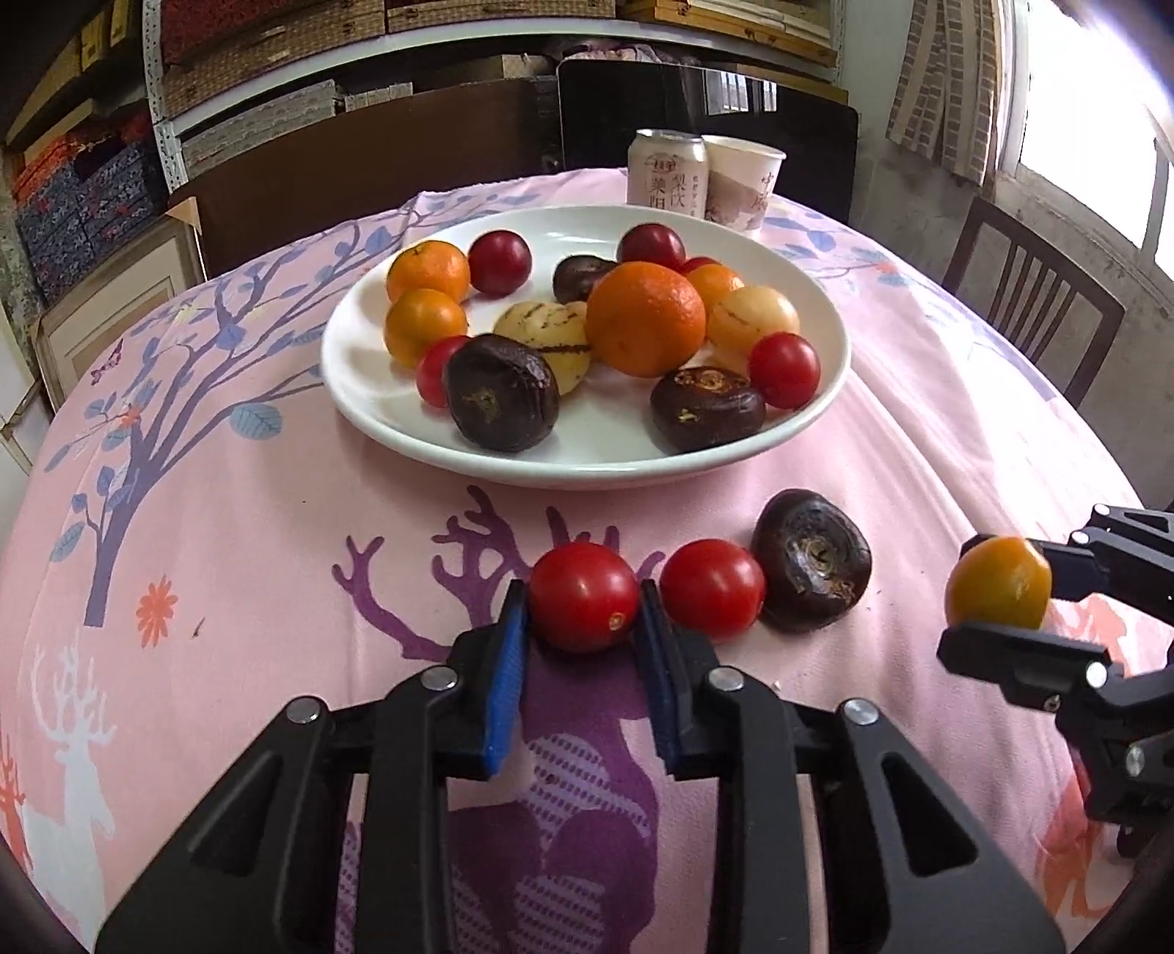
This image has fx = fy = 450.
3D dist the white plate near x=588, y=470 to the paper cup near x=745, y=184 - 317 millimetres
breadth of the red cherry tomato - 28 millimetres
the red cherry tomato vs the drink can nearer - the red cherry tomato
